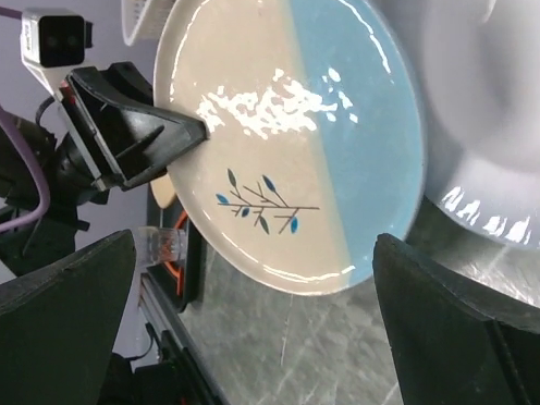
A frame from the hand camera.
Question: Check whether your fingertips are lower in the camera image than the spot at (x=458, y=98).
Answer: Yes.

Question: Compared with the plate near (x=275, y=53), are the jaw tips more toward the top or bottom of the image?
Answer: The jaw tips are nearer the bottom of the image than the plate near (x=275, y=53).

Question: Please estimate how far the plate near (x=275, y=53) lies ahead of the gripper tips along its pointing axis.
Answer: Still 13.3 centimeters.

